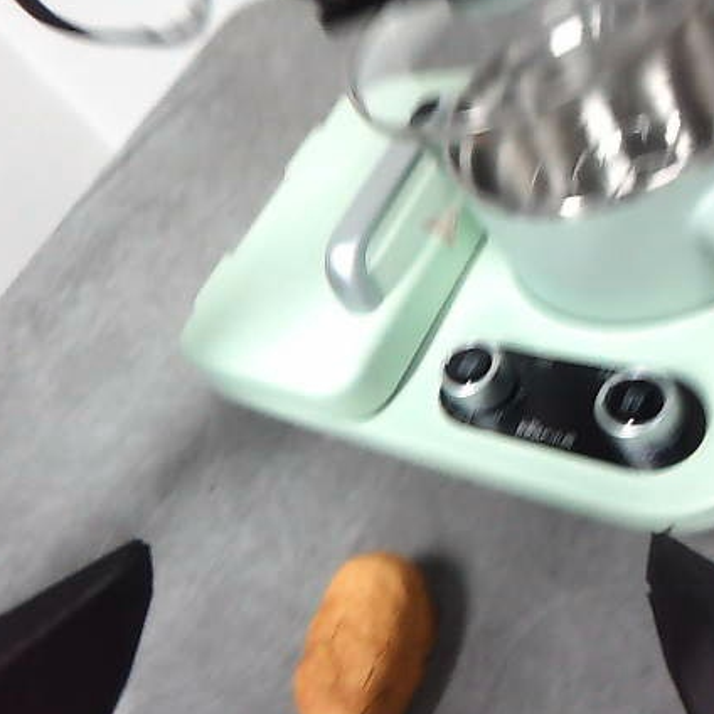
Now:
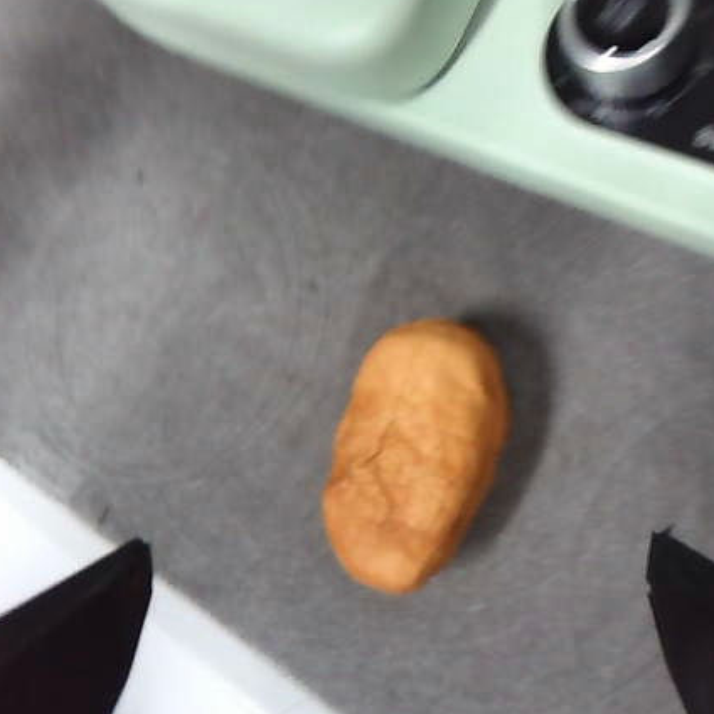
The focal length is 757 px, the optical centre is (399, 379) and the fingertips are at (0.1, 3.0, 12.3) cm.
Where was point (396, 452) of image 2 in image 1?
[344, 634]
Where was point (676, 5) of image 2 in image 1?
[494, 359]
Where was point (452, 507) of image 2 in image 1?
[379, 673]
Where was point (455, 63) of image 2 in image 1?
[394, 398]
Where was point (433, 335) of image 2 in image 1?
[375, 557]
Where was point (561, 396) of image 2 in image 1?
[471, 614]
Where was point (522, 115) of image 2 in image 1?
[429, 423]
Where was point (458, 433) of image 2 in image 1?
[385, 618]
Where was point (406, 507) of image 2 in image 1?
[348, 673]
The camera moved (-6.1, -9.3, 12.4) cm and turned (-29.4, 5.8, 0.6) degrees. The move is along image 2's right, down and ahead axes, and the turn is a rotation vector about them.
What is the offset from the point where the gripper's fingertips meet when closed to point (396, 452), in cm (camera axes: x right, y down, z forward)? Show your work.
Match in image 1: (344, 634)
Lens distortion: small
Corrected for the turn = (344, 634) rotated by (29.4, -5.8, -0.6) degrees = (268, 236)
Parallax in y = 236 - 452 = -216 px
Pixels from centre = 236 - 379 = -143 px
Depth = (focal length * move down - pixels from centre * move ahead) / parallax = (757 * (-9.3) - (-143) * 12.4) / (-216) = (-7040.1 - (-1773.2)) / (-216) = -5266.9 / (-216) = 24.4 cm
Right of the camera = (x - centre x) * depth / focal length = (396 - 399) * 24.4 / 757 = -0.1 cm
Down from the camera = (y - centre y) * depth / focal length = (452 - 379) * 24.4 / 757 = 2.4 cm
Offset = (right, down, depth) - fingertips = (-0.1, 2.4, 24.4) - (0.1, 3.0, 12.3) = (-0.2, -0.6, 12.1) cm
Between the fingers? no
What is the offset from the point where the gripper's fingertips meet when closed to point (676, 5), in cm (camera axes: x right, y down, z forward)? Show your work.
Match in image 1: (494, 359)
Lens distortion: small
Corrected for the turn = (494, 359) rotated by (29.4, -5.8, -0.6) degrees = (422, -73)
Parallax in x = 422 - 676 = -254 px
Pixels from centre = 422 - 399 = 23 px
Depth = (focal length * move right - pixels from centre * move ahead) / parallax = (757 * (-6.1) - 23 * 12.4) / (-254) = (-4617.7 - 285.2) / (-254) = -4902.9 / (-254) = 19.3 cm
Right of the camera = (x - centre x) * depth / focal length = (676 - 399) * 19.3 / 757 = 7.1 cm
Down from the camera = (y - centre y) * depth / focal length = (5 - 379) * 19.3 / 757 = -9.5 cm
Offset = (right, down, depth) - fingertips = (7.1, -9.5, 19.3) - (0.1, 3.0, 12.3) = (7.0, -12.5, 7.0) cm
Between the fingers? no
